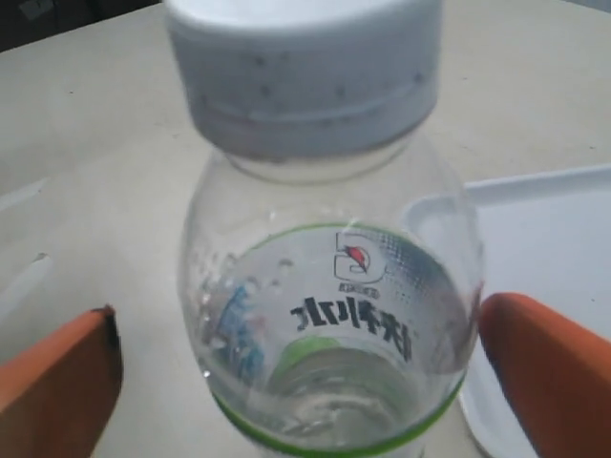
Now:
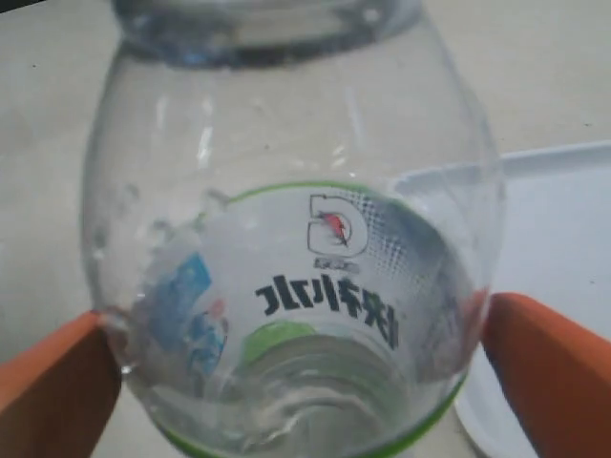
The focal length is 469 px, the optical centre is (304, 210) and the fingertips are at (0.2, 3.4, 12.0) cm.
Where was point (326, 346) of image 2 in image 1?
[349, 358]
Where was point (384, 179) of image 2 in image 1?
[395, 221]
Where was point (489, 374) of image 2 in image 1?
[490, 376]
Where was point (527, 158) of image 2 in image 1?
[532, 181]
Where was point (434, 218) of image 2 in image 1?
[437, 252]
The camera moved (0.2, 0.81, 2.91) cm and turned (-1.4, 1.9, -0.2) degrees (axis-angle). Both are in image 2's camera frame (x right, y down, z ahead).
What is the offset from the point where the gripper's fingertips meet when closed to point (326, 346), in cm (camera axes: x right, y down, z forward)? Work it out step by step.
In image 1: (349, 358)
Lens distortion: small
With the camera's turn undone = (349, 358) rotated by (1.4, -1.9, 0.2) degrees = (333, 345)
Shift in x = 333 - 326 = 7 px, too small to triangulate
Depth by eye ≈ 13.0 cm
Right of the camera = (x - centre x) × depth / focal length = (326 - 304) × 13.0 / 469 = 0.6 cm
Down from the camera = (y - centre y) × depth / focal length = (346 - 210) × 13.0 / 469 = 3.8 cm
Offset = (right, down, depth) - fingertips = (0.6, 3.8, 13.0) - (0.2, 3.4, 12.0) = (0.4, 0.4, 1.0) cm
Would the fingertips close on that exact spot? maybe
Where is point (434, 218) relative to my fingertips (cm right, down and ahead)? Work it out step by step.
In image 1: (437, 252)
Lens distortion: too large to triangulate
Depth by eye ≈ 30.1 cm
Right of the camera = (x - centre x) × depth / focal length = (434 - 304) × 30.1 / 469 = 8.3 cm
Down from the camera = (y - centre y) × depth / focal length = (218 - 210) × 30.1 / 469 = 0.5 cm
Offset = (right, down, depth) - fingertips = (8.3, 0.5, 30.1) - (0.2, 3.4, 12.0) = (8.1, -2.9, 18.1) cm
Would the fingertips close on that exact spot? no
